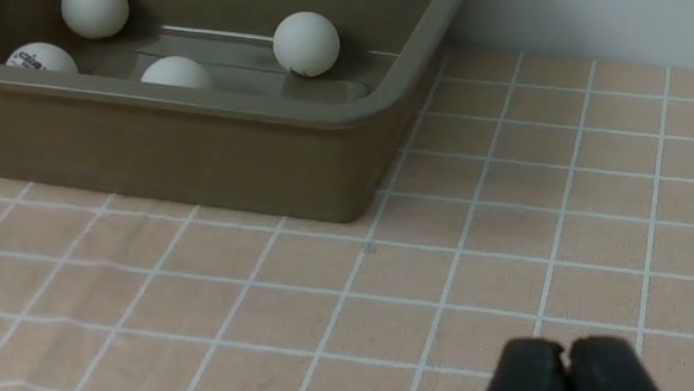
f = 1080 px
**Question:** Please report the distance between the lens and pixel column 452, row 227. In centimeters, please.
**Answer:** 56.6 centimeters

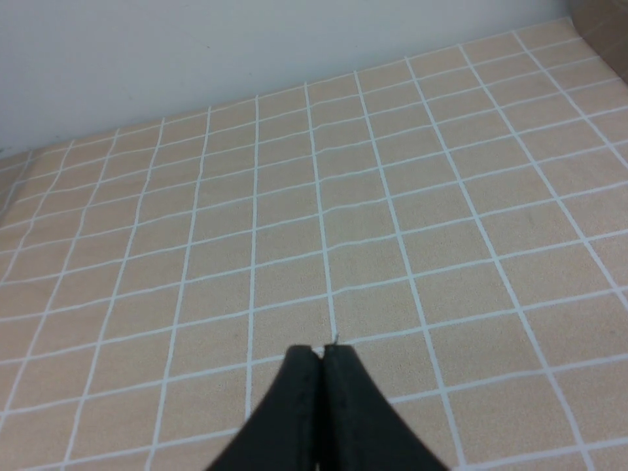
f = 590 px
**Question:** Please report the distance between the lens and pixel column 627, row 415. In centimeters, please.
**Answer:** 24.6 centimeters

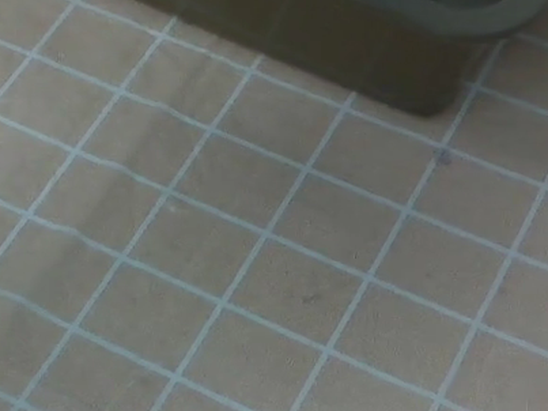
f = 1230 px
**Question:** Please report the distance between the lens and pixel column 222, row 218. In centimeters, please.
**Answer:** 53.1 centimeters

